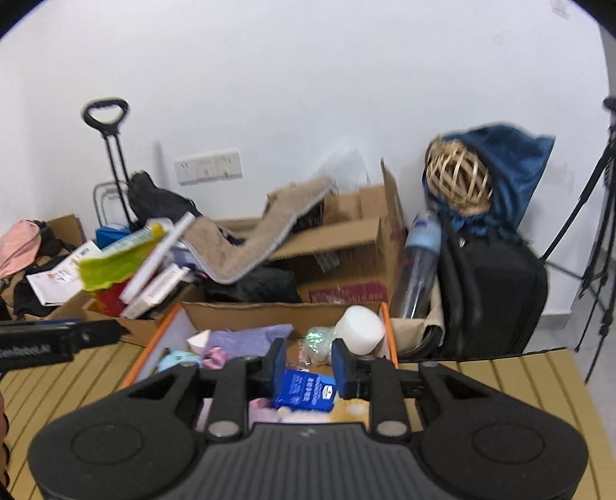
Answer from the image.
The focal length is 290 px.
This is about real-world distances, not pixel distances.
The distance of pixel column 526, row 247 from pixel column 494, row 104 is about 445 mm.
Of pixel column 220, row 117 and pixel column 494, row 104, the one sitting further away is pixel column 220, row 117.
The distance from the camera to pixel column 273, row 230 is 523 mm.
The camera's distance to pixel column 308, row 449 comes out to 50 mm.
The z-distance from the camera to pixel column 346, row 262 is 533 mm.
The camera is separated from pixel column 551, row 319 by 915 mm.
The camera is separated from pixel column 526, row 247 by 543 mm.
